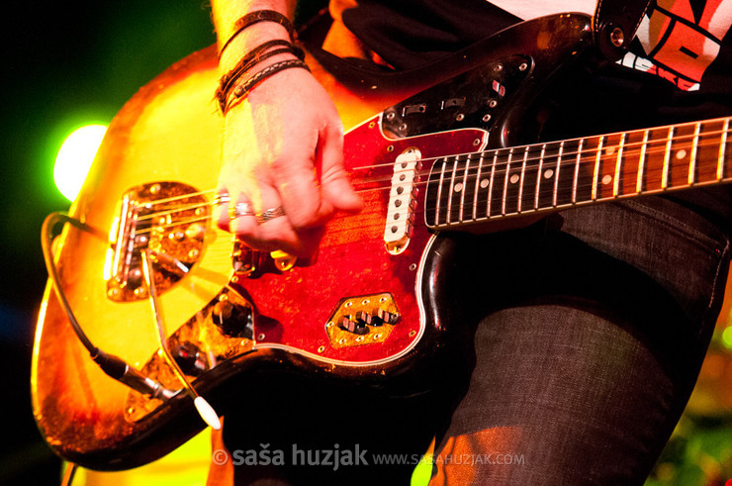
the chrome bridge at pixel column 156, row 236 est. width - 8cm
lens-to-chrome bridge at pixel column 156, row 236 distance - 80cm
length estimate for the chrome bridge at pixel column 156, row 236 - 13cm
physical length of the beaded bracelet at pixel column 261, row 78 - 8cm
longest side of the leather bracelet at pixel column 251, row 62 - 7cm
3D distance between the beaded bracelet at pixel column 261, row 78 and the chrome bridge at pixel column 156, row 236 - 18cm
